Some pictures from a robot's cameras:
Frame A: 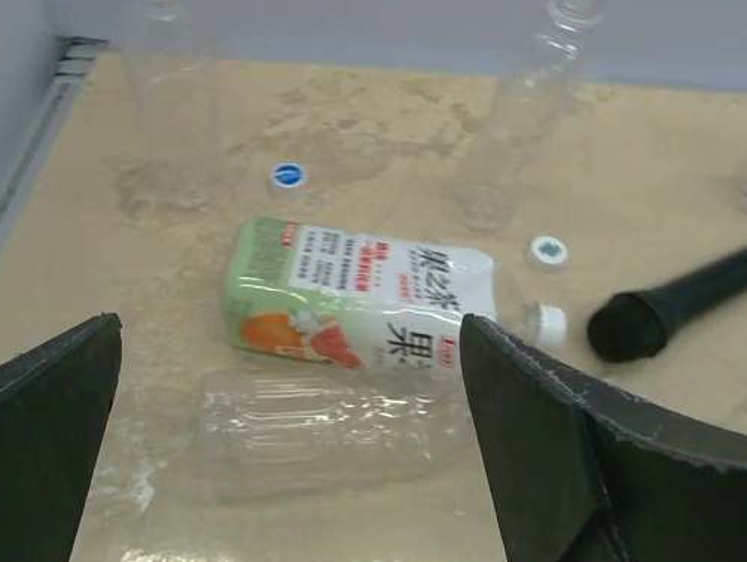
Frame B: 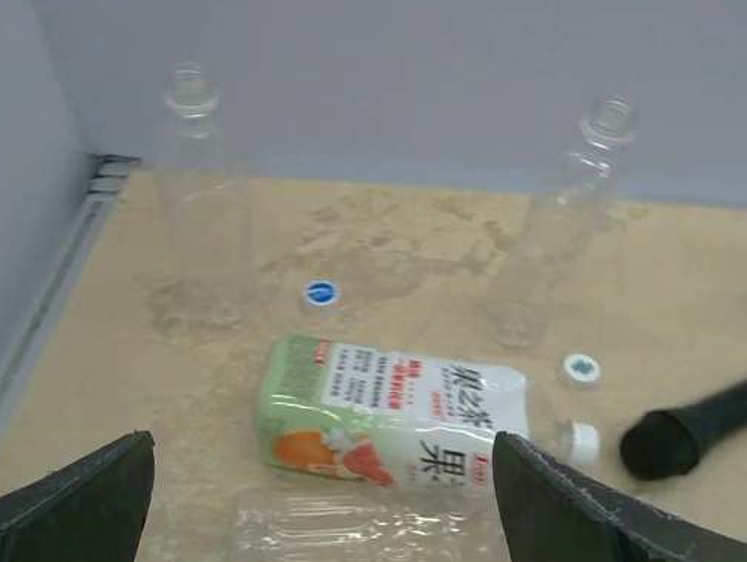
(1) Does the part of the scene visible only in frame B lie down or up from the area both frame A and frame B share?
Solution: up
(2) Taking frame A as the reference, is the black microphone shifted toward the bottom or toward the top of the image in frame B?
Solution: toward the bottom
